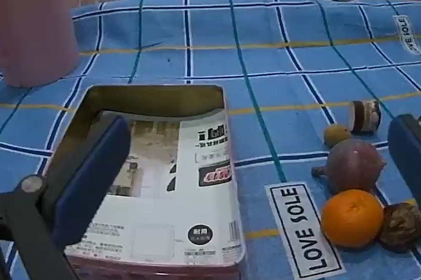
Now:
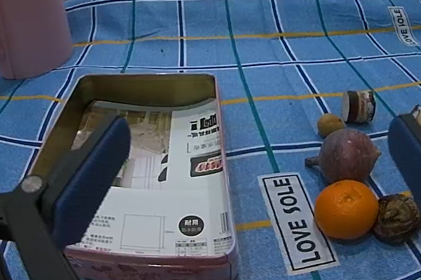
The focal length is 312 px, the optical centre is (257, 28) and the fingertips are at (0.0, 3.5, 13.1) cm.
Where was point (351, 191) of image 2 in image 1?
[357, 200]
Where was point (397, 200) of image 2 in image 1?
[402, 209]
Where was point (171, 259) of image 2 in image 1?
[180, 268]
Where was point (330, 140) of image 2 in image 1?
[336, 150]
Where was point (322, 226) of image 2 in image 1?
[328, 234]
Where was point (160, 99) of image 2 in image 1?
[168, 109]
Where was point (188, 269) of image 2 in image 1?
[196, 277]
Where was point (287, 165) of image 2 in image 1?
[294, 175]
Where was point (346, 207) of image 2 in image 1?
[352, 215]
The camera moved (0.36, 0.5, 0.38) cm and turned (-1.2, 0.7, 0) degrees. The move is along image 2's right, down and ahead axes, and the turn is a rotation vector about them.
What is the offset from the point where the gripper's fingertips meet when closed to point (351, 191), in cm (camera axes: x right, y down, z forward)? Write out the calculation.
Match in image 1: (357, 200)
Lens distortion: too large to triangulate
Estimated depth ≈ 19.2 cm
Right of the camera ≈ 6.6 cm
Down from the camera ≈ 11.6 cm
Offset = (right, down, depth) − fingertips = (6.6, 11.6, 19.2) − (0.0, 3.5, 13.1) = (6.6, 8.1, 6.1) cm
Between the fingers? no
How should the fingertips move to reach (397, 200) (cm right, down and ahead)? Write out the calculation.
Match in image 1: (402, 209)
Lens distortion: too large to triangulate
Estimated depth ≈ 19.0 cm
Right of the camera ≈ 10.4 cm
Down from the camera ≈ 12.9 cm
Offset = (right, down, depth) − fingertips = (10.4, 12.9, 19.0) − (0.0, 3.5, 13.1) = (10.4, 9.4, 5.9) cm
Between the fingers? no
